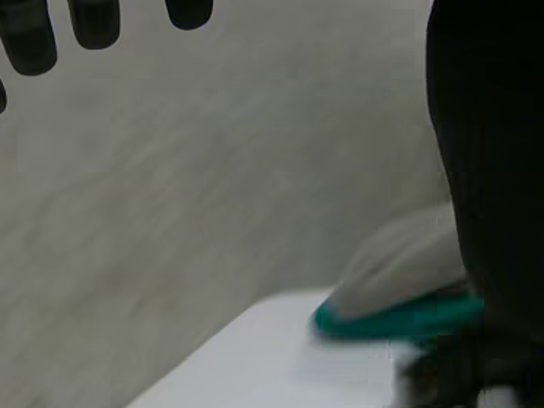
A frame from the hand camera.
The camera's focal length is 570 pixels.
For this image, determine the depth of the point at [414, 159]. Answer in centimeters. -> Estimated at 157.6 centimeters.
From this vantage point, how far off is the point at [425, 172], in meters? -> Maybe 1.609 meters.
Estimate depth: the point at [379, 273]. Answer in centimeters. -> 62.2 centimeters or so.
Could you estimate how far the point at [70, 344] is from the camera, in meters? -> 0.696 meters, roughly.
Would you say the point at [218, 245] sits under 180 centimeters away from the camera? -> Yes.
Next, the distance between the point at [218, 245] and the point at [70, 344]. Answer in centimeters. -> Looks like 31.5 centimeters.
